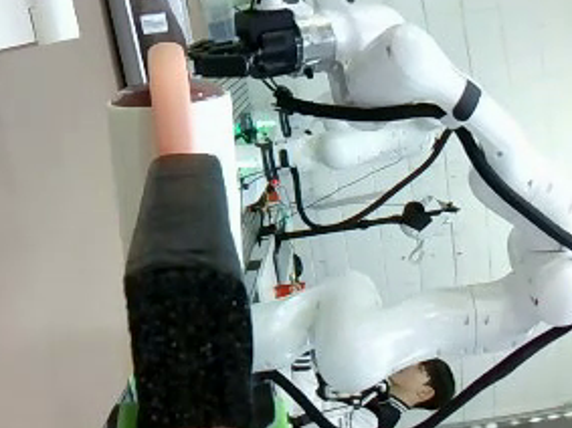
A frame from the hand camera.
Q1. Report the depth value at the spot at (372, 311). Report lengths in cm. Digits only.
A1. 109

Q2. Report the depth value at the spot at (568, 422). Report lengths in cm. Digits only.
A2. 434

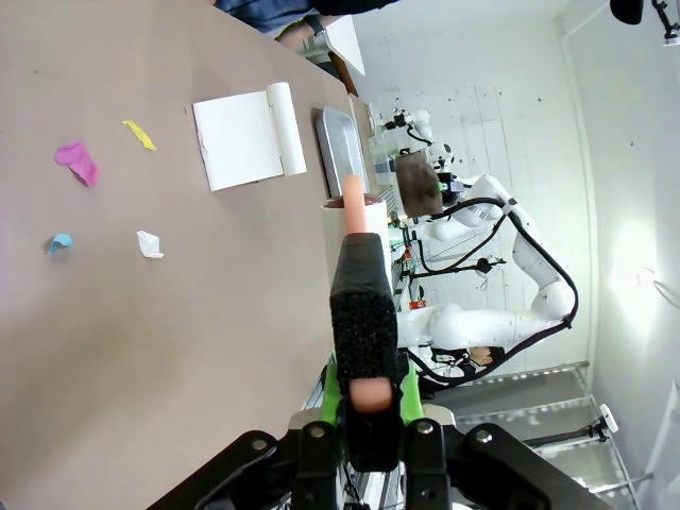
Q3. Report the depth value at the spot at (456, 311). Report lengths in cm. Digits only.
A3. 107

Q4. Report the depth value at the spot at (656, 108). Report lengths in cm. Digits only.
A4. 177

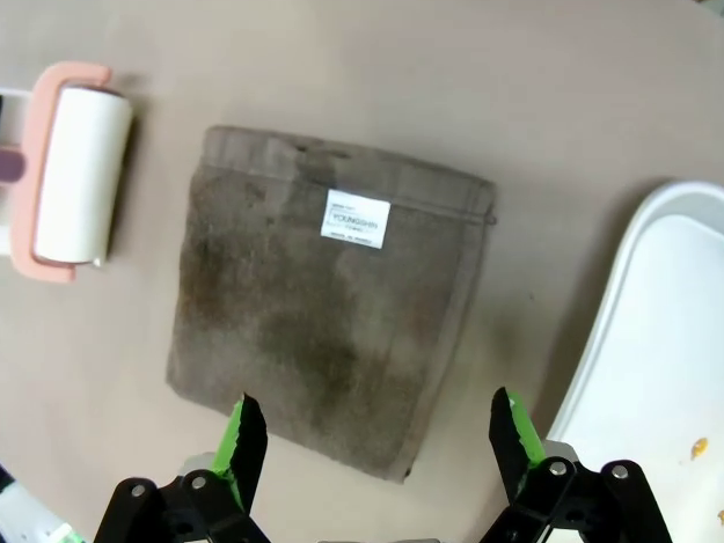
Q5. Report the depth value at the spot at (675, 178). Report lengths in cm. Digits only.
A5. 16

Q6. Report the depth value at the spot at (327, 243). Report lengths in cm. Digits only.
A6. 22

